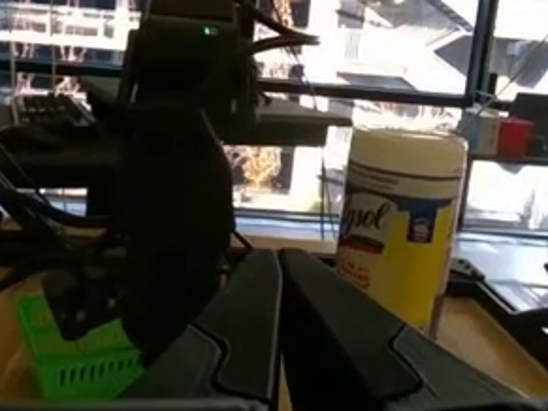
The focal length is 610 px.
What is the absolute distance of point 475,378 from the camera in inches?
2.59

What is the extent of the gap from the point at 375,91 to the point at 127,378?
3286 mm

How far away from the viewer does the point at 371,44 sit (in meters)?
3.524

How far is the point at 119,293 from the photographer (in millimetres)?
360

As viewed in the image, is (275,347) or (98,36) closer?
(275,347)

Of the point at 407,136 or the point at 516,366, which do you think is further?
the point at 516,366

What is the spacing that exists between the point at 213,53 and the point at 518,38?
11.904 feet

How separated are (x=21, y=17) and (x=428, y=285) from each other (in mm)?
3282

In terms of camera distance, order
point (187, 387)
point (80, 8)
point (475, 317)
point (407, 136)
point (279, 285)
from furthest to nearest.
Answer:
point (80, 8)
point (475, 317)
point (407, 136)
point (279, 285)
point (187, 387)

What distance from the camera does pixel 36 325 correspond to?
1.587ft

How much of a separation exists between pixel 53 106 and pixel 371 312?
1.258m

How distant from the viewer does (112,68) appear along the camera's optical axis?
3.312 metres

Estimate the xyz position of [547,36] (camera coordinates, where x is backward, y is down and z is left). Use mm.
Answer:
(-3579, -975, -1566)

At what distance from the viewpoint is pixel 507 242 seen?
3609 mm

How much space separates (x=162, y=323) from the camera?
14.39 inches

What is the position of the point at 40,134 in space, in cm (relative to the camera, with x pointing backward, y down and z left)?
(-101.5, -12.1, 40.1)

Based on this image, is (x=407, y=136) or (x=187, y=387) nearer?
(x=187, y=387)

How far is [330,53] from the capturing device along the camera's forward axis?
3515mm

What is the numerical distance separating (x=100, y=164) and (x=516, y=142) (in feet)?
5.737

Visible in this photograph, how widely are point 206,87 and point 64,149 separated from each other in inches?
28.41

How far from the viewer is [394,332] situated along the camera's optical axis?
0.074m

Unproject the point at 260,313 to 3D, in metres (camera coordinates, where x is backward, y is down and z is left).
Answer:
(-0.079, 0.014, 0.002)

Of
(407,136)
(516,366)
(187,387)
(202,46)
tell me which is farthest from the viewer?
(516,366)
